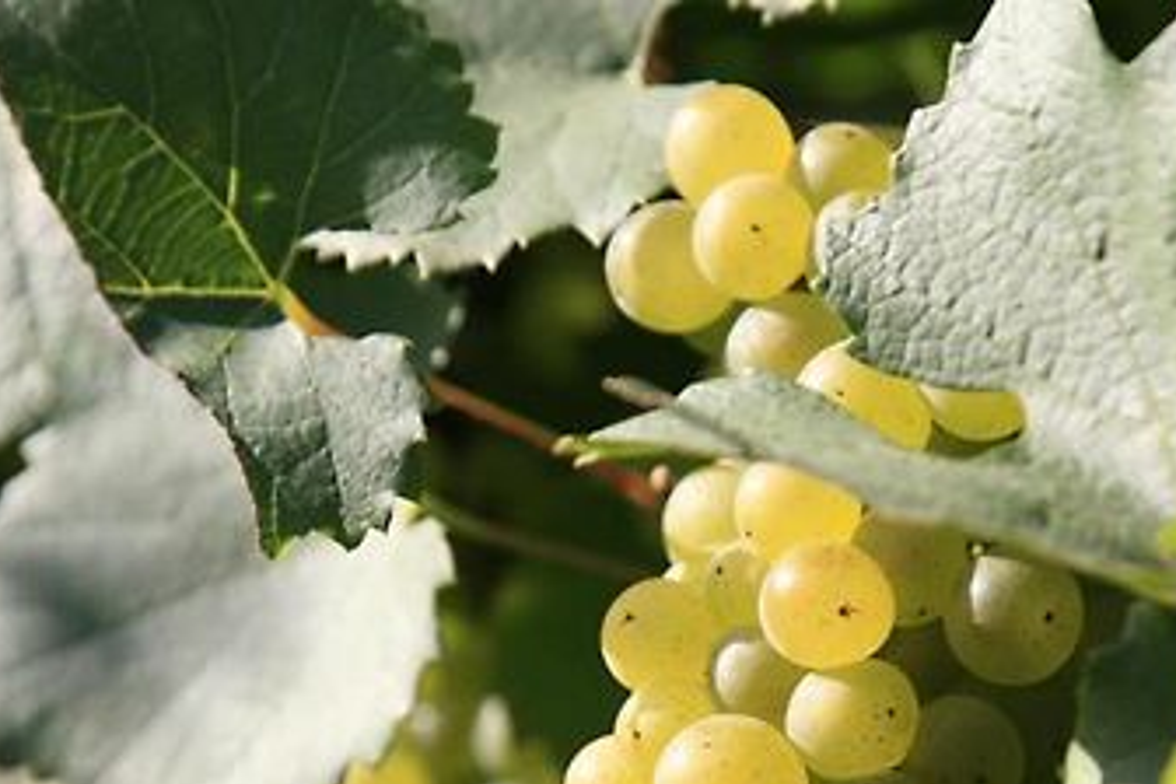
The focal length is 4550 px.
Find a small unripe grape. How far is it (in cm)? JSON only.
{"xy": [827, 607], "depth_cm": 42.2}
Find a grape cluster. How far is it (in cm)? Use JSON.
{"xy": [799, 761], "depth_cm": 43.1}
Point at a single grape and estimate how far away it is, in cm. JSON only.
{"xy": [729, 782], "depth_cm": 42.3}
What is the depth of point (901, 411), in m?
0.43
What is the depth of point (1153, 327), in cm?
41.2
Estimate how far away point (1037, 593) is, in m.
0.42
